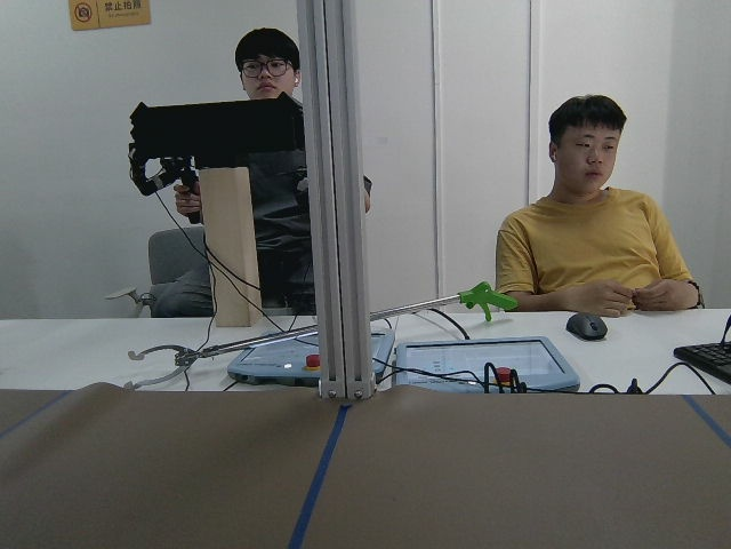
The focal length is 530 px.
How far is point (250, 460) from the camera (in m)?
0.538
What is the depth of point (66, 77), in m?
2.551
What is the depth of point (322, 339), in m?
0.641
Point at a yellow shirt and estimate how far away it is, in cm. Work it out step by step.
Position in the image: (554, 245)
Edge pixels: (497, 245), (671, 234)
Size in the image = √((671 − 497)² + (245 − 234)²) = 174 px
Actual size ≈ 48.7 cm
Distance = focal length × actual size / size in the image = 530 × 48.7 / 174 = 148.3 cm
